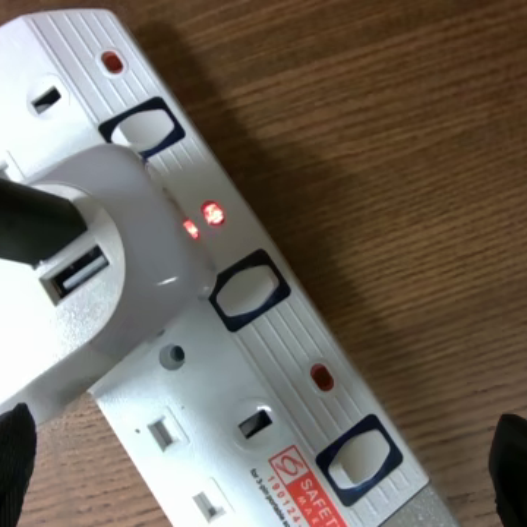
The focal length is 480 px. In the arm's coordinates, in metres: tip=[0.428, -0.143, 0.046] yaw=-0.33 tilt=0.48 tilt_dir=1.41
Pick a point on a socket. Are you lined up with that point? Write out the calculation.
Socket: at (297, 395)
Going straight down, the gripper lands at: (273, 399)
Gap right in the image ≈ 0.007 m
Gap up in the image ≈ 0.000 m
Image right, in the arm's axes = (cos(yaw), sin(yaw)) = (cos(-0.33), sin(-0.33)) = (0.946, -0.324)
Image up, in the arm's axes = (-sin(yaw), cos(yaw)) = (0.324, 0.946)
Move = gap right × image right + gap up × image up = 0.007 × (0.946, -0.324) + 0.000 × (0.324, 0.946) = (0.007, -0.002) m
Goal = tip + move = (0.428, -0.143) + (0.007, -0.002) = (0.435, -0.145) m
Distance to move = √(0.007² + (-0.002)²) = 0.007 m
Lined up (within 0.02 m)? 0.007 < 0.02, so yes
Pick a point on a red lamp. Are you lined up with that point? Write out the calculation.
Red lamp: at (214, 215)
Going straight down, the gripper lands at: (273, 399)
Gap right in the image ≈ -0.017 m
Gap up in the image ≈ 0.049 m
Image right, in the arm's axes = (cos(yaw), sin(yaw)) = (cos(-0.33), sin(-0.33)) = (0.946, -0.324)
Image up, in the arm's axes = (-sin(yaw), cos(yaw)) = (0.324, 0.946)
Move = gap right × image right + gap up × image up = -0.017 × (0.946, -0.324) + 0.049 × (0.324, 0.946) = (0.000, 0.052) m
Goal = tip + move = (0.428, -0.143) + (0.000, 0.052) = (0.428, -0.091) m
Distance to move = √(0.000² + 0.052²) = 0.052 m
Lined up (within 0.02 m)? 0.052 ≥ 0.02, so no
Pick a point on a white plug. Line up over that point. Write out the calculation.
White plug: at (19, 322)
Going straight down, the gripper lands at: (273, 399)
Gap right in the image ≈ -0.052 m
Gap up in the image ≈ 0.021 m
Image right, in the arm's axes = (cos(yaw), sin(yaw)) = (cos(-0.33), sin(-0.33)) = (0.946, -0.324)
Image up, in the arm's axes = (-sin(yaw), cos(yaw)) = (0.324, 0.946)
Move = gap right × image right + gap up × image up = -0.052 × (0.946, -0.324) + 0.021 × (0.324, 0.946) = (-0.042, 0.037) m
Goal = tip + move = (0.428, -0.143) + (-0.042, 0.037) = (0.386, -0.106) m
Distance to move = √((-0.042)² + 0.037²) = 0.056 m
Lined up already (within 0.02 m)? 0.056 ≥ 0.02, so no
